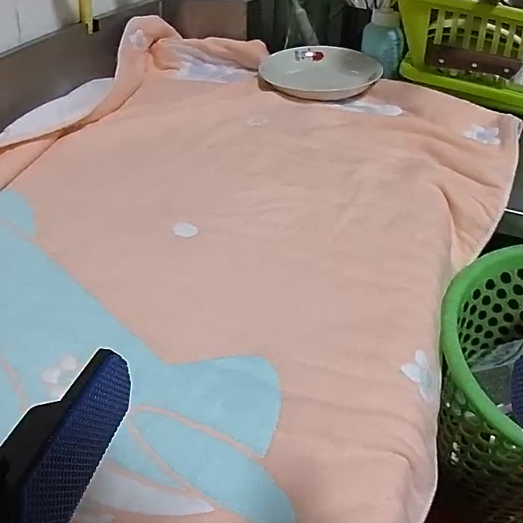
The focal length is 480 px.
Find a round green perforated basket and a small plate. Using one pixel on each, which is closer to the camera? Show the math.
Round green perforated basket: pixel (495, 485), depth ≈ 37.0 cm
Small plate: pixel (308, 71), depth ≈ 72.2 cm
Depths: 37.0 < 72.2
Answer: round green perforated basket
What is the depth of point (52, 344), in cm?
28.6
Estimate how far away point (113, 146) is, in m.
0.515
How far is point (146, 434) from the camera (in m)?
0.243
